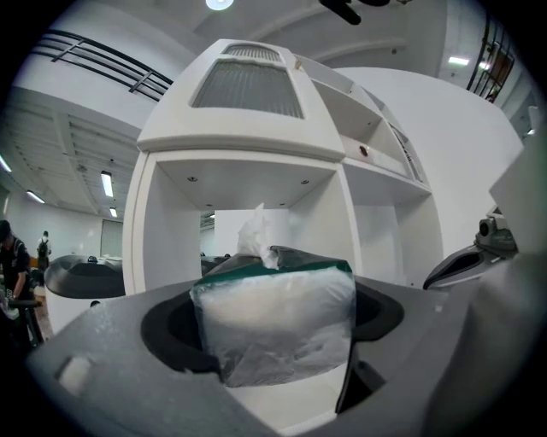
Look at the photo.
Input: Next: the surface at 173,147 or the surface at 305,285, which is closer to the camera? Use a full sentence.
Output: Looking at the surface at 173,147 and the surface at 305,285, the camera sits closer to the surface at 305,285.
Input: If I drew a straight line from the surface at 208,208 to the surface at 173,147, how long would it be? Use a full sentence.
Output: The Euclidean distance from the surface at 208,208 to the surface at 173,147 measures 20.3 centimetres.
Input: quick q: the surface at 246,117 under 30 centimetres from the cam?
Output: yes
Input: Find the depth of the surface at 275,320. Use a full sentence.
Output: The z-distance from the camera to the surface at 275,320 is 6.8 centimetres.
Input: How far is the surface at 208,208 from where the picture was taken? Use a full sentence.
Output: The depth at the surface at 208,208 is 30.8 centimetres.
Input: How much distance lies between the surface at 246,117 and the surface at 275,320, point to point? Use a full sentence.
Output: In the real scene, the surface at 246,117 and the surface at 275,320 are separated by 21.1 centimetres, point to point.
